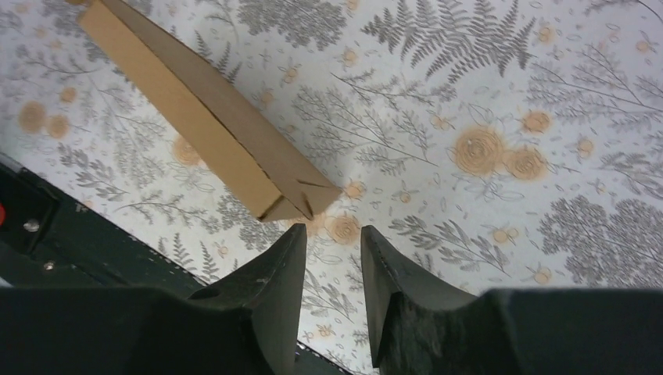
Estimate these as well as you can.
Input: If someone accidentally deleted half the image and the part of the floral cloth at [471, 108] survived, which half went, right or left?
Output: left
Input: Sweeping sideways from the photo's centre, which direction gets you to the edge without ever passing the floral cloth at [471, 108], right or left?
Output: left
